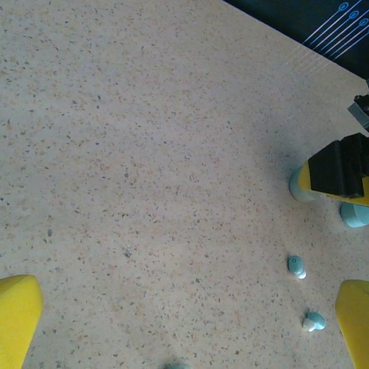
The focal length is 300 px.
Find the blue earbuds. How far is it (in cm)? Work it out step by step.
Position in the image: (296, 265)
Endpoints: (296, 255), (296, 277)
Apparent span = 277 - 255 = 22 px
True span ≈ 2.4 cm
Depth = focal length × true span / apparent span = 300 × 2.4 / 22 = 32.7 cm
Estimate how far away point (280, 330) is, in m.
0.31
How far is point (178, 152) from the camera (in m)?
0.32
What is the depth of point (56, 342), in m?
0.20
